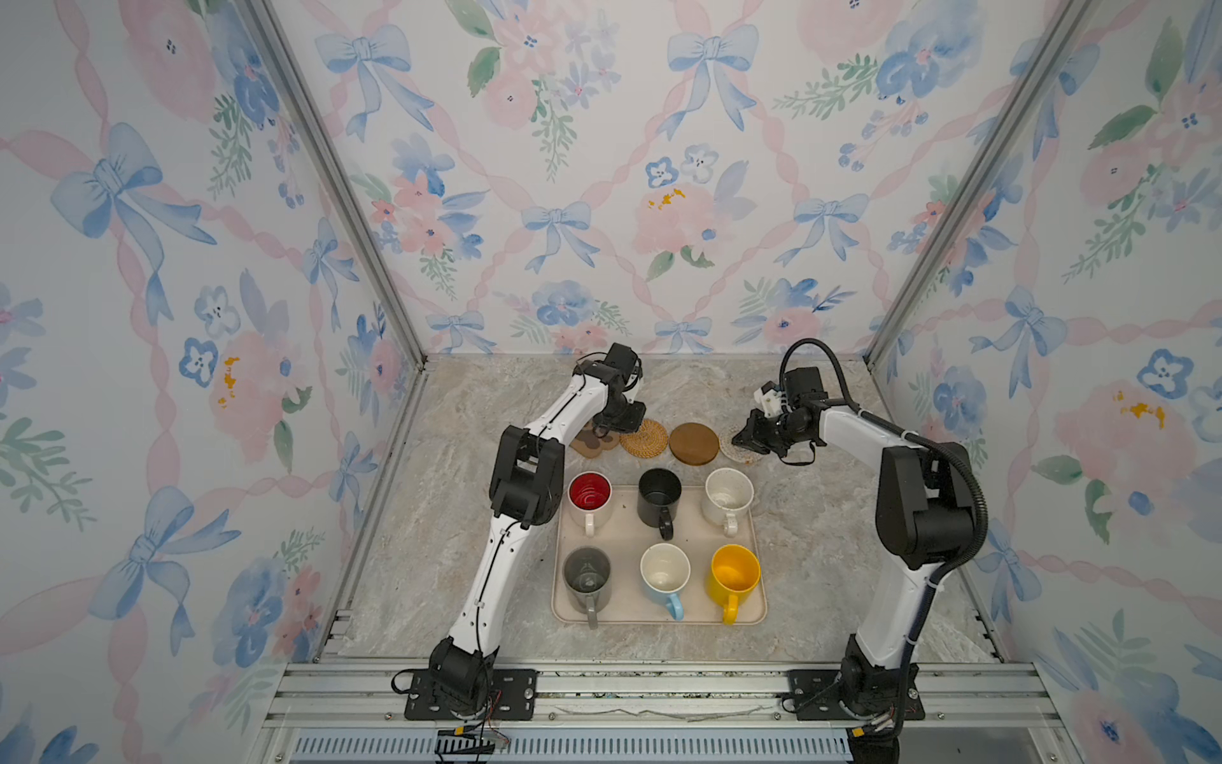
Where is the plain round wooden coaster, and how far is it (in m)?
(692, 444), 1.059 m
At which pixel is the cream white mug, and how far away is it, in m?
(729, 495), 0.961 m
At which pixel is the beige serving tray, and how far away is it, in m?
(624, 538), 0.924 m
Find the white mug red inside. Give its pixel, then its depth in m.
(589, 495), 0.953 m
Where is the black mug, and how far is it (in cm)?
(659, 494), 96.3 cm
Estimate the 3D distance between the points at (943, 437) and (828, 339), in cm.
35.6
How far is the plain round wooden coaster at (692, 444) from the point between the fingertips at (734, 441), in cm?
9.8
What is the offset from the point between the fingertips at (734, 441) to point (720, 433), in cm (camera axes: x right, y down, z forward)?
-1.3, -1.2, 7.8
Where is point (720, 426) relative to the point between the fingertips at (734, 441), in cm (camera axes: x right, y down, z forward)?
-0.9, -2.7, 9.5
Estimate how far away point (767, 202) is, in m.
0.955
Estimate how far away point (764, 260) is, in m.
1.054
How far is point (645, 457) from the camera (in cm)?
103.9
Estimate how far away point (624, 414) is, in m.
0.955
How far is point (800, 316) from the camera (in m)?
1.175
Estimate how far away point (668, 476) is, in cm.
90.1
